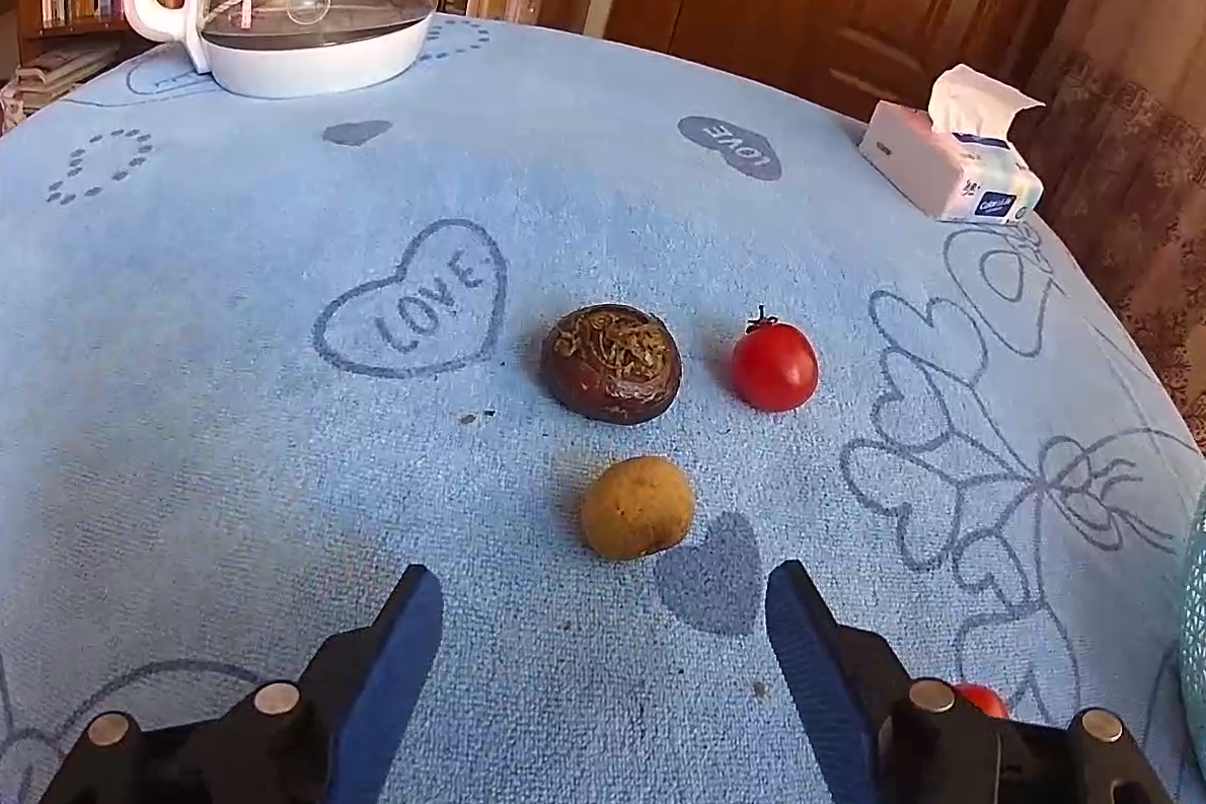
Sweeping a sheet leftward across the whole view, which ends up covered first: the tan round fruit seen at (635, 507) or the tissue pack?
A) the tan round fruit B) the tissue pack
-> B
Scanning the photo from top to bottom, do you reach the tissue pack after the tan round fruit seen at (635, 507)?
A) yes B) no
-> B
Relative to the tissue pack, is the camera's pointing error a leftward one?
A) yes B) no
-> A
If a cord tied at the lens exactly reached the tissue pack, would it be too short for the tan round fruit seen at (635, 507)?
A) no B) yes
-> A
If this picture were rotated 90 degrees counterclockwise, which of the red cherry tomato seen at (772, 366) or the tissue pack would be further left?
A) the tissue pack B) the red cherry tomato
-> A
